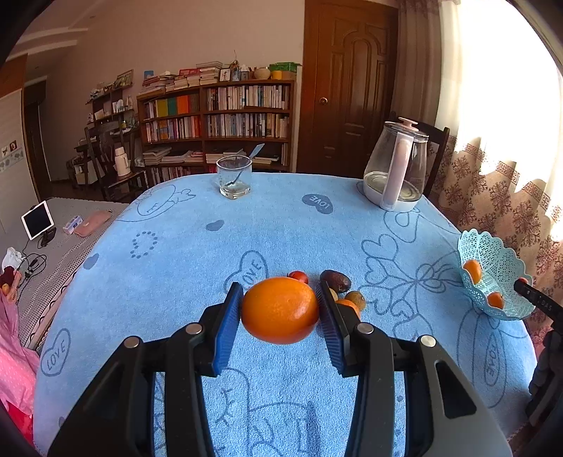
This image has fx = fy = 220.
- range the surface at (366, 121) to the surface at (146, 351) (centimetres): 213
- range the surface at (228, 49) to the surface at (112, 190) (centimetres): 162
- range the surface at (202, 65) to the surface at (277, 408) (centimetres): 214
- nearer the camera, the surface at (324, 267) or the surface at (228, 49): surface at (324, 267)
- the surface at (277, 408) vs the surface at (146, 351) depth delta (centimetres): 9
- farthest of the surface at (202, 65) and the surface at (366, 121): surface at (366, 121)
